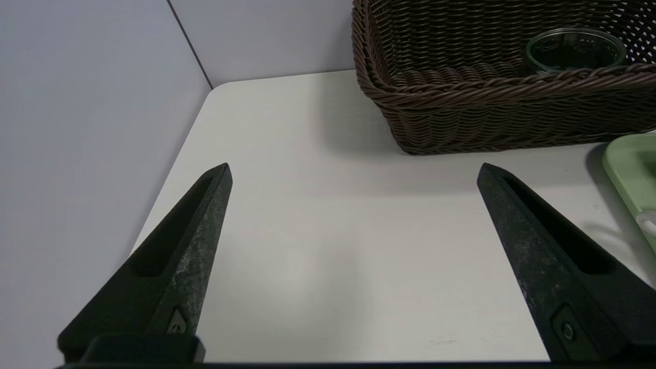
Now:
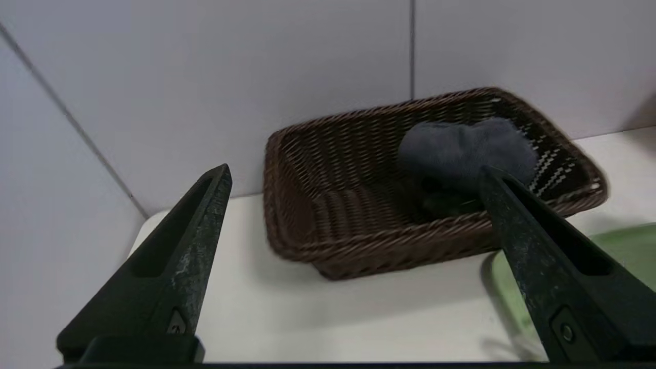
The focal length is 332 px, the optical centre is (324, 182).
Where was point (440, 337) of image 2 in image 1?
hidden
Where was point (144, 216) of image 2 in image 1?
[210, 86]
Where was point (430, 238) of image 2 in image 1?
[557, 89]
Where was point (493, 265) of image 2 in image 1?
[606, 153]
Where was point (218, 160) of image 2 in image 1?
[292, 24]
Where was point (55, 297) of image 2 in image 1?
[132, 133]
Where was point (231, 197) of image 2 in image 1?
[300, 73]
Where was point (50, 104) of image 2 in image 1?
out of view
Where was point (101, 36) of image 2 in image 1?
out of view
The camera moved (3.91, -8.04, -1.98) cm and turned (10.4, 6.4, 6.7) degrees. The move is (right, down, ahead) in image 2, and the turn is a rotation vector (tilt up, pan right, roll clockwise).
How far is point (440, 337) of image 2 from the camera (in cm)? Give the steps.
Same point in image 1: hidden, so can't triangulate
Depth ≈ 29.4 cm
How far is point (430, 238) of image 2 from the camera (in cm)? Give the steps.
Same point in image 1: (557, 89)
Lens distortion: small
With the camera's turn undone = (557, 89) rotated by (-10.4, -6.4, -6.7) degrees = (491, 134)
Shift in y = 134 - 238 = -104 px
Pixels from centre = 134 - 182 = -48 px
Depth = (focal length · move down - pixels from centre · move ahead) / shift = (332 · (-8.04) - (-48) · (-1.98)) / (-104) = (-2669.28 - 95.04) / (-104) = -2764.32 / (-104) = 26.6 cm
